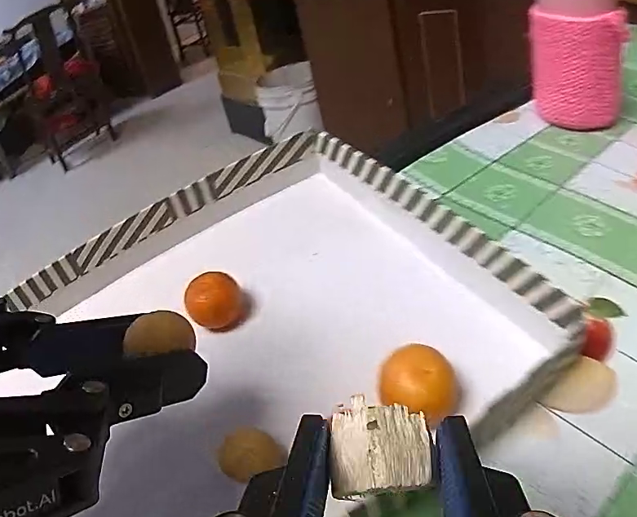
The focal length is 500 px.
Q1. Estimate depth: the pale chunk at (381, 452). Report lengths in cm. Digits only.
A1. 10.5

Q2. How much distance separates the camera from the point at (431, 50)? Report lengths in cm. Digits only.
A2. 131.3

Q3. Please tell me whether the point at (362, 516) or the point at (556, 135) is farther from the camera.
A3. point at (556, 135)

